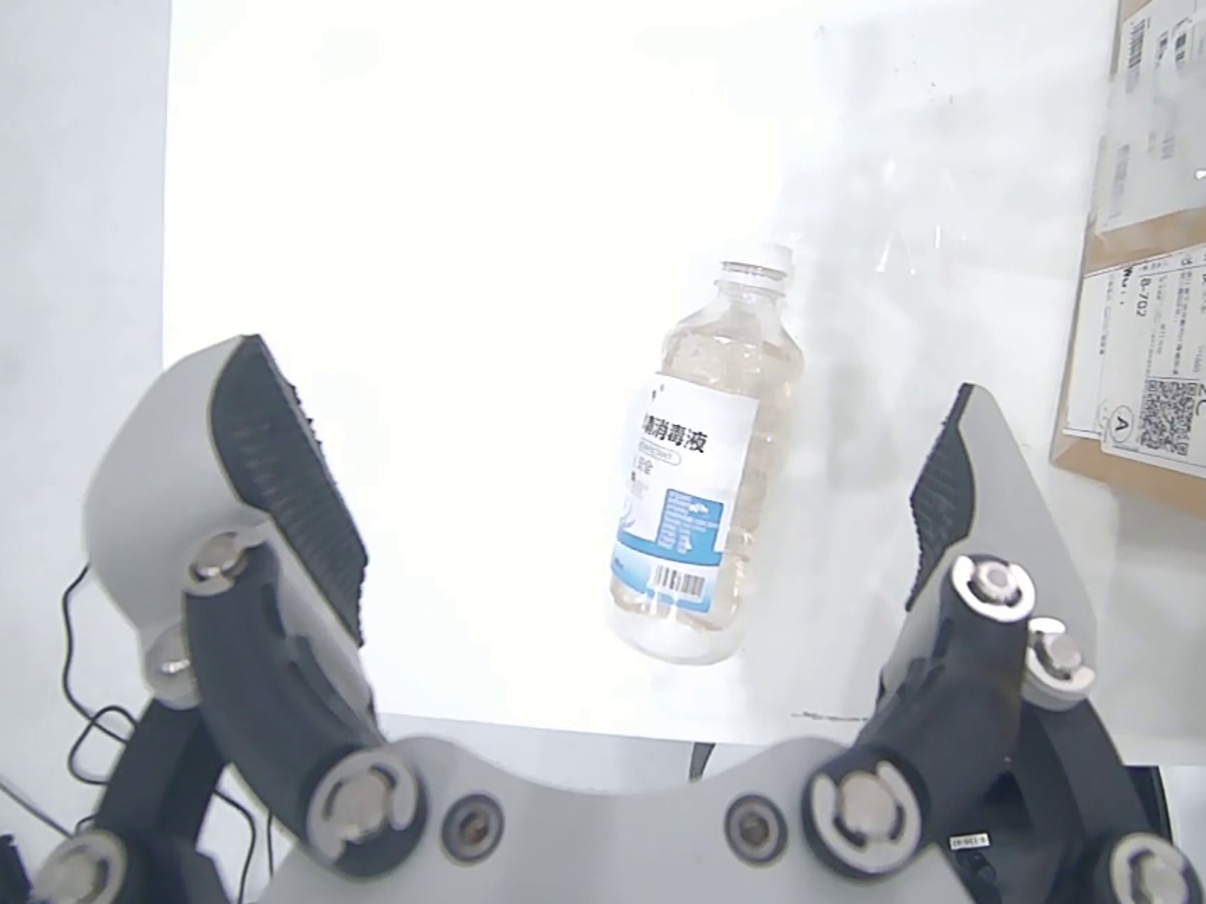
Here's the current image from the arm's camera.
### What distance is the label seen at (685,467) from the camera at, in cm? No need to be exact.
It's roughly 27 cm from the lens.

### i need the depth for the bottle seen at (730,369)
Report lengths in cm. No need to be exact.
27 cm or so.

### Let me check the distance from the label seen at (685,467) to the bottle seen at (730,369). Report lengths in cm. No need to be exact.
4 cm

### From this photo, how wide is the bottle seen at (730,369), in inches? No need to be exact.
Approximately 2 in.

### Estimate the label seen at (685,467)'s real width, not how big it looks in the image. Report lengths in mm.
Best guess: 46 mm.

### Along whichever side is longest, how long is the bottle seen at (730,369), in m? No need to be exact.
Maybe 0.18 m.

